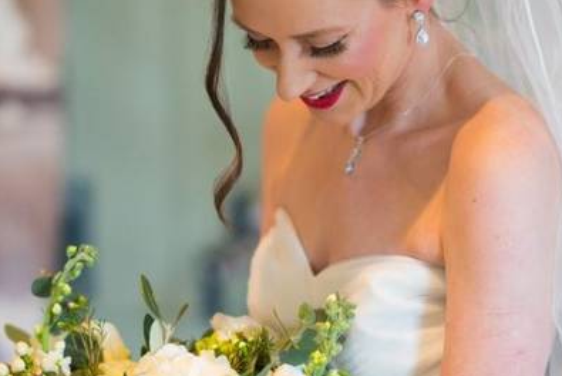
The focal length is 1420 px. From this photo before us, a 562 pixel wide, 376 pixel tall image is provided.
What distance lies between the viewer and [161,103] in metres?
3.31

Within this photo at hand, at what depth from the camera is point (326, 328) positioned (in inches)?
55.3

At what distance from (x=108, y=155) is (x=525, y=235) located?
76.7 inches

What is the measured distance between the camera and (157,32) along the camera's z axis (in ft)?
10.8

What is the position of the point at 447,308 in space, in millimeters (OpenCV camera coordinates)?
(175, 126, 1491)

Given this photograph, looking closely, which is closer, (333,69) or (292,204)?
(333,69)

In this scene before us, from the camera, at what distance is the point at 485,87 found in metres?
1.63

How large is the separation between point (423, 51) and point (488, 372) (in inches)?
17.2

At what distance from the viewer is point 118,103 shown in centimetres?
331

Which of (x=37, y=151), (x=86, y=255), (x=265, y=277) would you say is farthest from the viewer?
(x=37, y=151)

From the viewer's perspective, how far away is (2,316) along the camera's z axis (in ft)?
9.83

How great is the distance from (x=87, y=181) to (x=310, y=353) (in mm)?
1929

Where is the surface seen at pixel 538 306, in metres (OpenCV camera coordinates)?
(0.26, 0.12, 1.46)

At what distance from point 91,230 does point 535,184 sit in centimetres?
194

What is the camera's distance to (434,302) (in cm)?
163

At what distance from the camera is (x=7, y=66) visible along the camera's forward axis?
299 centimetres

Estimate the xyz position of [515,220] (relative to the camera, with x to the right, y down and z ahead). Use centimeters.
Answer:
(24, 3, 147)

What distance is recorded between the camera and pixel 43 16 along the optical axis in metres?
2.98

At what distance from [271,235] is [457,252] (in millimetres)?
413

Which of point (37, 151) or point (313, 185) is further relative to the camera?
point (37, 151)

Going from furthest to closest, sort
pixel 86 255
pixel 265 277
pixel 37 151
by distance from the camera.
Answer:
pixel 37 151, pixel 265 277, pixel 86 255

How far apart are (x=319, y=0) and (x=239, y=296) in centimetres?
181

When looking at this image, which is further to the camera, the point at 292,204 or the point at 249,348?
the point at 292,204
